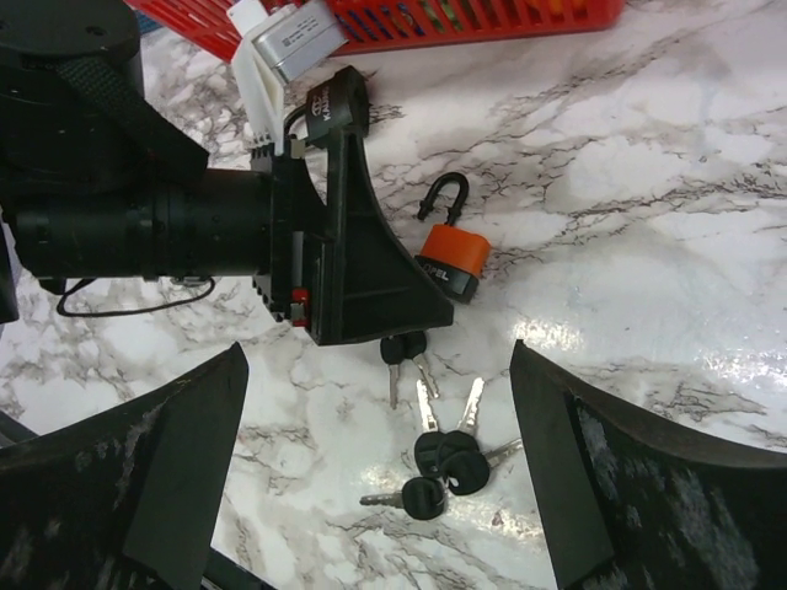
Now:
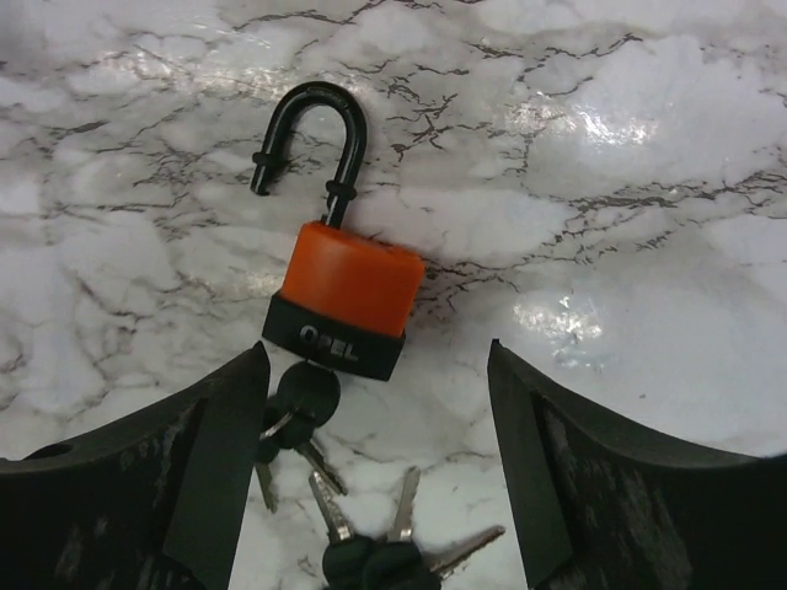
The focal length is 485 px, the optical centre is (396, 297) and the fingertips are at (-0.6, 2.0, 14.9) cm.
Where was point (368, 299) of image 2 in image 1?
[458, 253]
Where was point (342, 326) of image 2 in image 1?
[444, 264]
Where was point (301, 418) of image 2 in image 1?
[417, 341]
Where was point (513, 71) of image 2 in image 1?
[537, 160]
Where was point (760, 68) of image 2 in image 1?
[660, 143]
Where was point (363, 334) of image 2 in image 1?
[456, 270]
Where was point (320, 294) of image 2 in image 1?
[438, 251]
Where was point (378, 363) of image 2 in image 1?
[462, 286]
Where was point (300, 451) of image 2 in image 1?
[416, 363]
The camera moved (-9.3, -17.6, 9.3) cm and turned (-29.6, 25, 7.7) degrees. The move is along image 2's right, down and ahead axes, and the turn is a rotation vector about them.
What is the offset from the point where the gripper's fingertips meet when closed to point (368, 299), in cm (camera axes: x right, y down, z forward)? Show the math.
Match in image 1: (458, 253)
Lens distortion: small
Corrected for the turn = (458, 253) rotated by (29.6, -25, -7.7) degrees = (196, -48)
Shift in y = -48 − 299 = -347 px
Pixels from centre = -48 − 297 = -345 px
Depth = (focal length × move down − pixels from centre × move ahead) / shift = (485 × (-17.6) − (-345) × 9.3) / (-347) = (-8536 − (-3208.5)) / (-347) = -5327.5 / (-347) = 15.4 cm
Right of the camera = (x − centre x) × depth / focal length = (368 − 396) × 15.4 / 485 = -0.9 cm
Down from the camera = (y − centre y) × depth / focal length = (299 − 297) × 15.4 / 485 = 0.1 cm
Offset = (right, down, depth) − fingertips = (-0.9, 0.1, 15.4) − (-0.6, 2.0, 14.9) = (-0.3, -1.9, 0.5) cm
Would the fingertips close on that exact spot? no
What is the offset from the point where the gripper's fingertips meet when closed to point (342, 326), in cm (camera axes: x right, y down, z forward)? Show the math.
Match in image 1: (444, 264)
Lens distortion: small
Corrected for the turn = (444, 264) rotated by (29.6, -25, -7.7) degrees = (180, -32)
Shift in y = -32 − 326 = -358 px
Pixels from centre = -32 − 297 = -329 px
Depth = (focal length × move down − pixels from centre × move ahead) / shift = (485 × (-17.6) − (-329) × 9.3) / (-358) = (-8536 − (-3059.7)) / (-358) = -5476.3 / (-358) = 15.3 cm
Right of the camera = (x − centre x) × depth / focal length = (342 − 396) × 15.3 / 485 = -1.7 cm
Down from the camera = (y − centre y) × depth / focal length = (326 − 297) × 15.3 / 485 = 0.9 cm
Offset = (right, down, depth) − fingertips = (-1.7, 0.9, 15.3) − (-0.6, 2.0, 14.9) = (-1.1, -1.1, 0.4) cm
Would the fingertips close on that exact spot? maybe
